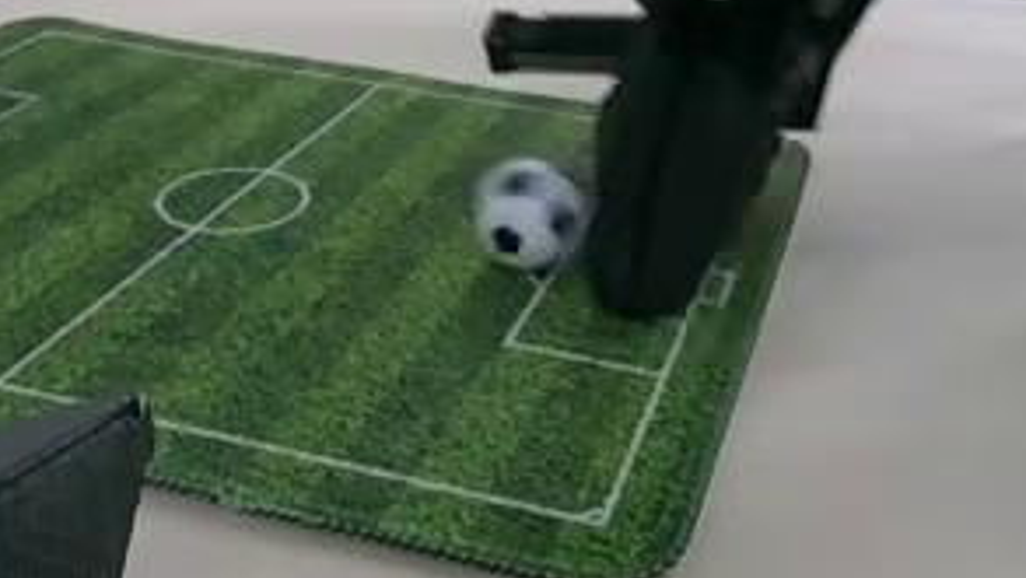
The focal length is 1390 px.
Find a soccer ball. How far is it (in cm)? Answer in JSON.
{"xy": [530, 215], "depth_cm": 27.4}
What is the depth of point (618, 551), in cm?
20.3
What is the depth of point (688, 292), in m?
0.269
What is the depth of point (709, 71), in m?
0.275
